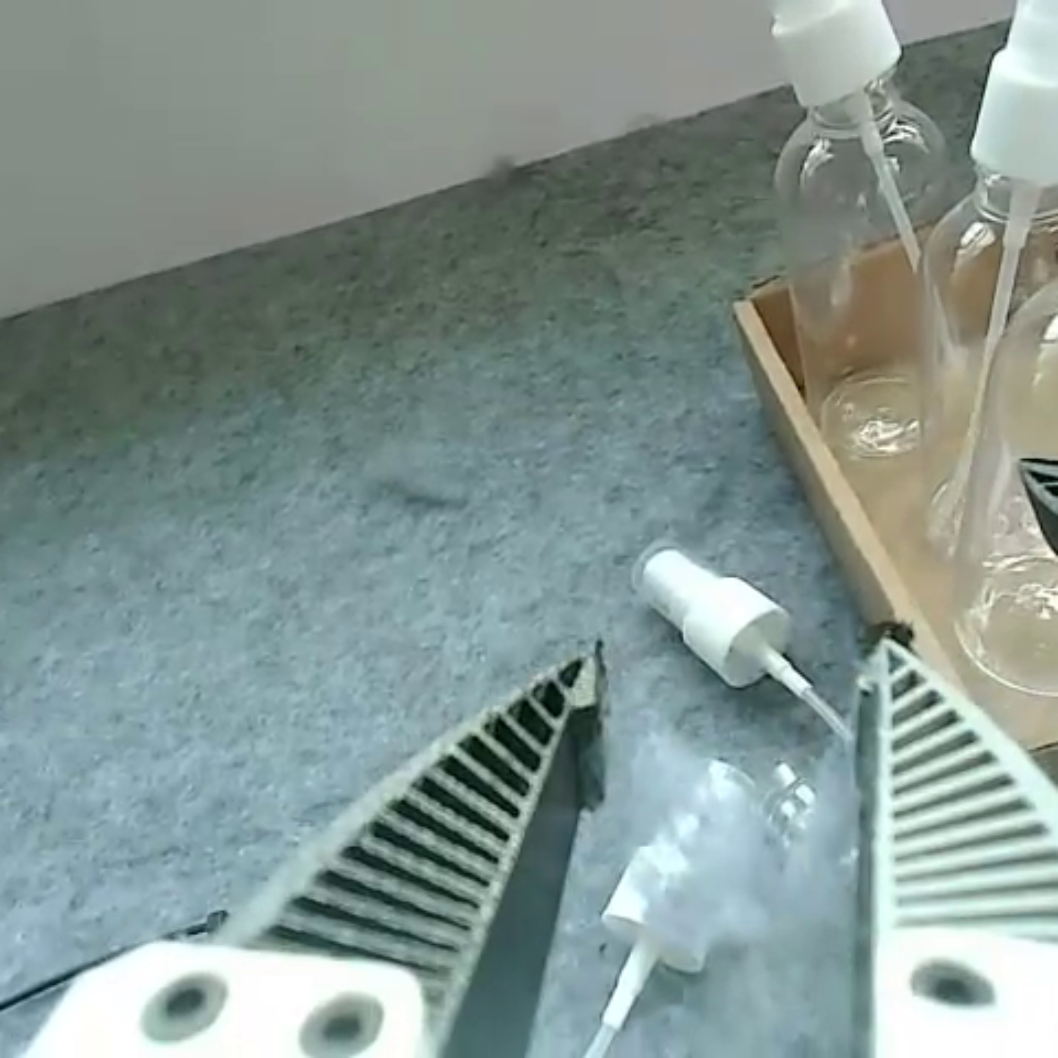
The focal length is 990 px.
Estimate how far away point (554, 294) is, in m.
0.372
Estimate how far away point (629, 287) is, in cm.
36.4
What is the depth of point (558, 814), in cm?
11.4
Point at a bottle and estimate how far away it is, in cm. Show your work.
Position in the image: (858, 181)
Opposite edges: (781, 230), (916, 229)
Apparent size = √((916 − 781)² + (230 − 229)²) = 135 px
Physical size ≈ 3.1 cm
Depth = focal length × physical size / apparent size = 990 × 3.1 / 135 = 22.7 cm
